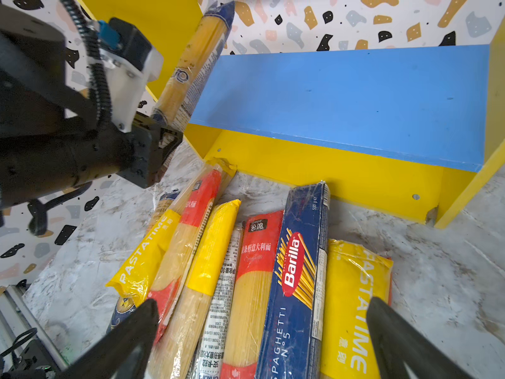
1. Is the straight-line separation between the yellow PASTATIME bag near (359, 273) and the gripper's fingertips more than 10 cm? Return a boolean.
True
2. From the camera's view, compared with the blue board near (392, 103), is the Barilla pack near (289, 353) right or left?
Left
3. Is 10 cm forward too short, in the sense that the gripper's fingertips would stop short of the Barilla pack? Return a boolean.
False
4. Up or down: which image direction moves the gripper away from the blue board near (392, 103)?
Down
5. in the photo, does the Barilla pack have to go down or up to get to the yellow PASTATIME bag near (359, 273)?
Up
6. Would going 10 cm forward leave the gripper's fingertips short of the blue board near (392, 103)? Return a boolean.
True
